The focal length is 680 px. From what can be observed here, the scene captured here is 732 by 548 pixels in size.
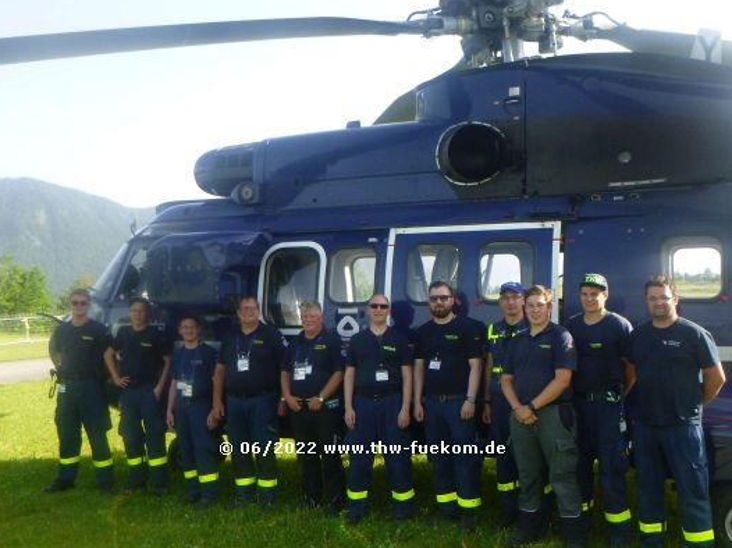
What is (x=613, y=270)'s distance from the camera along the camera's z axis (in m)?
5.40

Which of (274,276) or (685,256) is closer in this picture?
(685,256)

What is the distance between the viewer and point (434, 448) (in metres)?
5.57

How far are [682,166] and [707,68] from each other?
0.81 m

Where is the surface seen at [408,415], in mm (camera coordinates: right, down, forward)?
(348, 1163, 5540)

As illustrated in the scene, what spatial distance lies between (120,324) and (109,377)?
2.03 feet

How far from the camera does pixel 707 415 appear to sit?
483cm

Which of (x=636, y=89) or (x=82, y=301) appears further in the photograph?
(x=82, y=301)

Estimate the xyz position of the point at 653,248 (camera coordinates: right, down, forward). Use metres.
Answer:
(2.24, -0.20, 5.33)

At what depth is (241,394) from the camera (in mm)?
6134

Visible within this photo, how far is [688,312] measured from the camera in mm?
5187

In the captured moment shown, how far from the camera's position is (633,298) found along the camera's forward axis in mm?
5310

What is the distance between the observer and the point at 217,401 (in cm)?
638

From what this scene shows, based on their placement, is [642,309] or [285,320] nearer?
[642,309]

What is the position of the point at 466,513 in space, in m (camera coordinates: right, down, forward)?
(0.83, 1.98, 5.52)

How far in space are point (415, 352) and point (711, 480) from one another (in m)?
2.37

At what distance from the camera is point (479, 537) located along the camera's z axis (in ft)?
17.4

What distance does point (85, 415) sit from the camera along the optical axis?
22.8 feet

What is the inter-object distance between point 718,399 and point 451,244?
2.41 metres

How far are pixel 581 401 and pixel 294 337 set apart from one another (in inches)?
104

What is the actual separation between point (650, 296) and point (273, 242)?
362cm
